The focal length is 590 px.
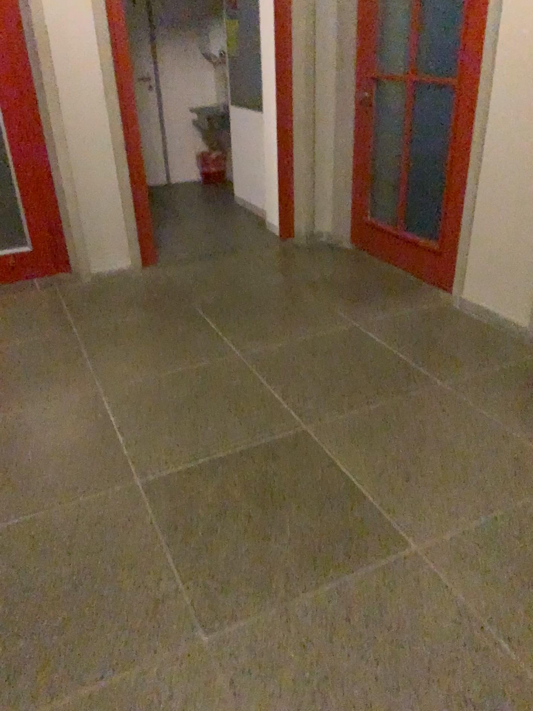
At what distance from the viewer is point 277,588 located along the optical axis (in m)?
1.65

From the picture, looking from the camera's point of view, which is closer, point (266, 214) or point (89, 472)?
point (89, 472)

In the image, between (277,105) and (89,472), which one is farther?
(277,105)

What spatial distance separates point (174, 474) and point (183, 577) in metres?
0.46

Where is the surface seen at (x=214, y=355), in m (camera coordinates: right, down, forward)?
(-0.25, 0.04, 2.86)

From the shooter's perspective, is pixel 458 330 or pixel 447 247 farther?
pixel 447 247

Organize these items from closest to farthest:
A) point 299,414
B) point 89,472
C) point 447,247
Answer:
point 89,472, point 299,414, point 447,247

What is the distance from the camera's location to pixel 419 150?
344 centimetres

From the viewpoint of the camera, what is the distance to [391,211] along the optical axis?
3.79 m

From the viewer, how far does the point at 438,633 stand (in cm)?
152

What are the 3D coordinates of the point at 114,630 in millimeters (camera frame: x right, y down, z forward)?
(-400, 747, 1563)

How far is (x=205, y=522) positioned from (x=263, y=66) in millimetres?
3328

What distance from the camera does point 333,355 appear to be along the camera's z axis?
281 cm

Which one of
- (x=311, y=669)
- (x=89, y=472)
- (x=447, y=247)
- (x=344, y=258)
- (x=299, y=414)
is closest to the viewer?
(x=311, y=669)

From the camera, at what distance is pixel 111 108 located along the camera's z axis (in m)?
3.47

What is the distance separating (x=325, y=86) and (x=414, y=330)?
78.3 inches

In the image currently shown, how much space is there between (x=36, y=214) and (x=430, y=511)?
3.01 m

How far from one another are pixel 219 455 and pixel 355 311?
1368 millimetres

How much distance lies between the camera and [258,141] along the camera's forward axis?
4520 millimetres

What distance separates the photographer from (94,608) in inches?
64.1

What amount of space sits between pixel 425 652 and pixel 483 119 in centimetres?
242

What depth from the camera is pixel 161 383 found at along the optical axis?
8.71 ft

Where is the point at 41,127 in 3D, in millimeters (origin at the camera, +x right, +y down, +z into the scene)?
(-1303, -1281, 3445)
